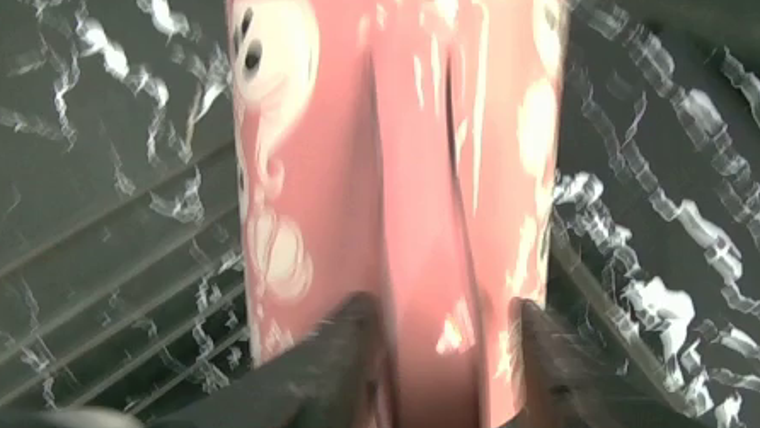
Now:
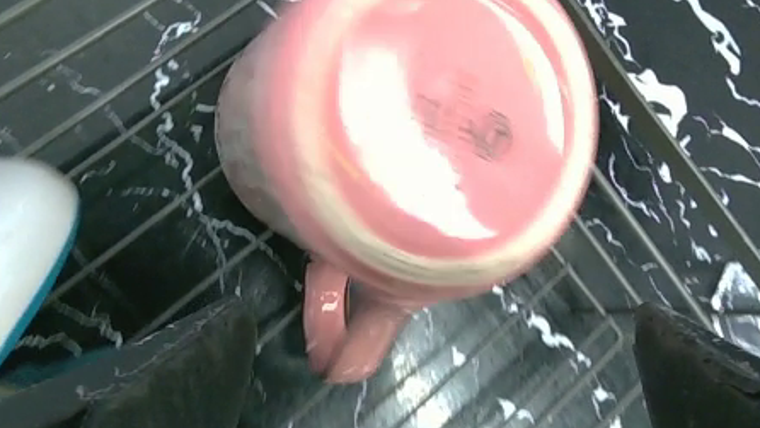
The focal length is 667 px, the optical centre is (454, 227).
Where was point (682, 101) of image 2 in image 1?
[689, 306]
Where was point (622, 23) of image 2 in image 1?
[629, 234]
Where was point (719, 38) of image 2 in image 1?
[721, 243]
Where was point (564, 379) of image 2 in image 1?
out of view
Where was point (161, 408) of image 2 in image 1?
on the gripper
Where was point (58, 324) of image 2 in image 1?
out of view
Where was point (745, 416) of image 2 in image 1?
on the gripper
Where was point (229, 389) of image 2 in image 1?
on the gripper
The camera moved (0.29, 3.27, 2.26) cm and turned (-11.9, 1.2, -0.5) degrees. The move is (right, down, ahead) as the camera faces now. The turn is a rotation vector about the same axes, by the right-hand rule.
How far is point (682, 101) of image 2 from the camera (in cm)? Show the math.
In image 1: (689, 306)
Lens distortion: small
Without the rotation = (689, 306) rotated by (11.9, -1.2, 0.5) degrees = (673, 169)
Disparity in y = 169 - 101 = 68 px
Pixels from centre = 169 - 227 = -58 px
Depth = (focal length × move down - pixels from centre × move ahead) / disparity = (667 × 3.27 - (-58) × 2.26) / 68 = (2181.09 - (-131.08)) / 68 = 2312.17 / 68 = 34.0 cm
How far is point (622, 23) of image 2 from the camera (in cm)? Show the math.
In image 1: (629, 234)
Lens distortion: small
Without the rotation = (629, 234) rotated by (11.9, -1.2, 0.5) degrees = (618, 96)
Disparity in y = 96 - 23 = 73 px
Pixels from centre = 96 - 227 = -131 px
Depth = (focal length × move down - pixels from centre × move ahead) / disparity = (667 × 3.27 - (-131) × 2.26) / 73 = (2181.09 - (-296.06)) / 73 = 2477.15 / 73 = 33.9 cm
